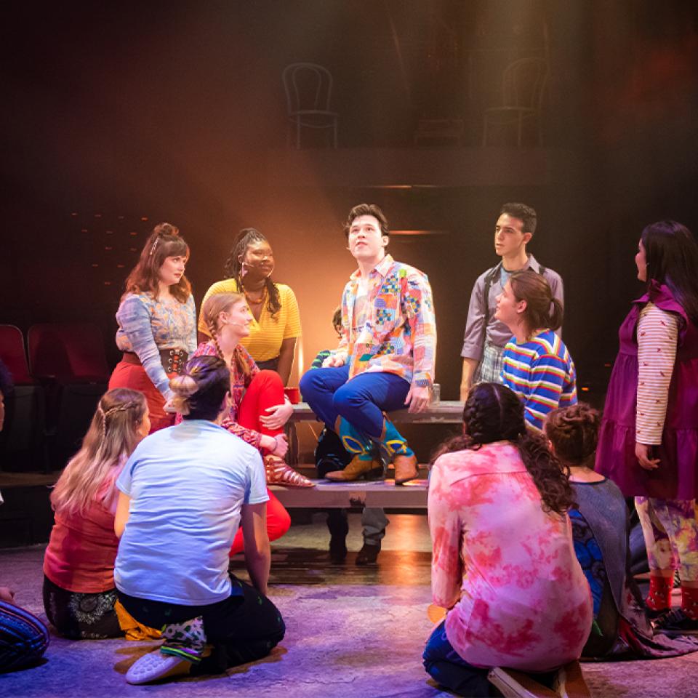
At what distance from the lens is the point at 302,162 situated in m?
7.52

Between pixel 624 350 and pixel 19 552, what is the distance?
3.29 meters

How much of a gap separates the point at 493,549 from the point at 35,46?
6324mm

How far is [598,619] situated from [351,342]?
184 cm

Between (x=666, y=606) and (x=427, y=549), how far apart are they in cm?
168

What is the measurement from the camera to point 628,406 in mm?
3389

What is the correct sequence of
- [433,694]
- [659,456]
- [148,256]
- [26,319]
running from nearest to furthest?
1. [433,694]
2. [659,456]
3. [148,256]
4. [26,319]

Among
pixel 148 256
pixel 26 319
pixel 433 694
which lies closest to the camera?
pixel 433 694

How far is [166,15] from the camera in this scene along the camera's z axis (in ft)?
24.7

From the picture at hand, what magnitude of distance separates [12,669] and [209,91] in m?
5.71

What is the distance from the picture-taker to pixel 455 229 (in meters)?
7.61

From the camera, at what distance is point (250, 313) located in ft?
13.5

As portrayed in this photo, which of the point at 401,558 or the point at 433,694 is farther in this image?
the point at 401,558

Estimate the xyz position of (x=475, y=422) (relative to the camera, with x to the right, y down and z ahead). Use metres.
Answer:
(0.36, 0.21, 2.55)

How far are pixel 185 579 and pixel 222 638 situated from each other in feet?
0.90

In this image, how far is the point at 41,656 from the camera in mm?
2982

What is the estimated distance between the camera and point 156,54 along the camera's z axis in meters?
7.49

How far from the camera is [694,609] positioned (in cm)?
323

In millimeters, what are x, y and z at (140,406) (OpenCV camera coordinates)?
(-764, 209, 3318)

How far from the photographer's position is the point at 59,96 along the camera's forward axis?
7320 millimetres

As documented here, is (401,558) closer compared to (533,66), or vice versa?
(401,558)

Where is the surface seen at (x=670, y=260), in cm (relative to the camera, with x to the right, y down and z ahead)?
(118, -32, 331)

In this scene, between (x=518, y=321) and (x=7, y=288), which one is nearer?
(x=518, y=321)
